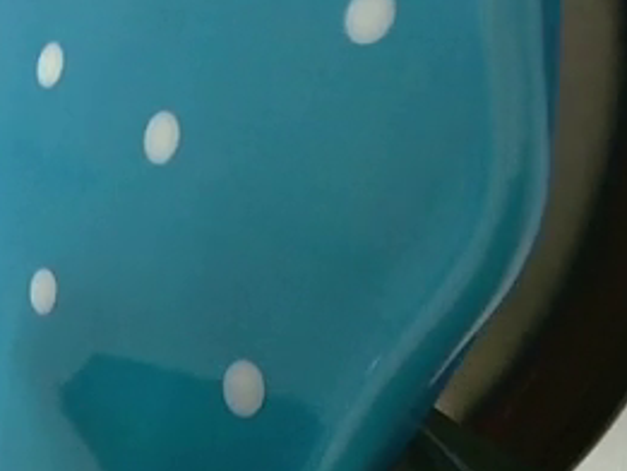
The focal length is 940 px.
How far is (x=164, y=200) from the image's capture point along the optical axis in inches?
5.64

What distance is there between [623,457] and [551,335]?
5.8 cm

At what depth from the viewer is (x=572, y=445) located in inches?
5.71

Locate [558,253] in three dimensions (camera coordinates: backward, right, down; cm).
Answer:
(-14.7, 3.5, 0.3)

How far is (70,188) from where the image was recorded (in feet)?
0.522

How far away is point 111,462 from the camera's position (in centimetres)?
14.6

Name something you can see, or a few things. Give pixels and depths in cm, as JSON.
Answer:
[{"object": "turquoise white-specked plate", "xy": [157, 39], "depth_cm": 14.7}]

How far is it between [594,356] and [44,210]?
93mm

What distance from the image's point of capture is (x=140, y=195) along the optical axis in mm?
147

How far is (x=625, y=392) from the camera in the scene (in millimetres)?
141

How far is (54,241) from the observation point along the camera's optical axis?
161 millimetres

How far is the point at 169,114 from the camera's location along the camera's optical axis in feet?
0.473

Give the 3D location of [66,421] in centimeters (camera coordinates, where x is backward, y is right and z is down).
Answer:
(-15.4, -4.2, 3.2)

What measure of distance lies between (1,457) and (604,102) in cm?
11.6
